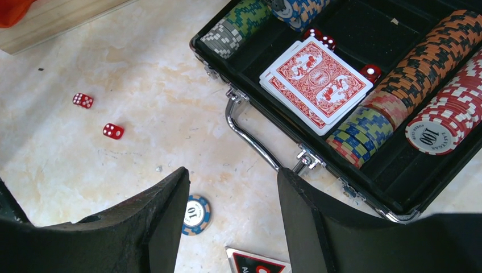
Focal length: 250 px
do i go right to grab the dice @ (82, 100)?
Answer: no
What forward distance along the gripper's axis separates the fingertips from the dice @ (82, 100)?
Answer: ~0.181 m
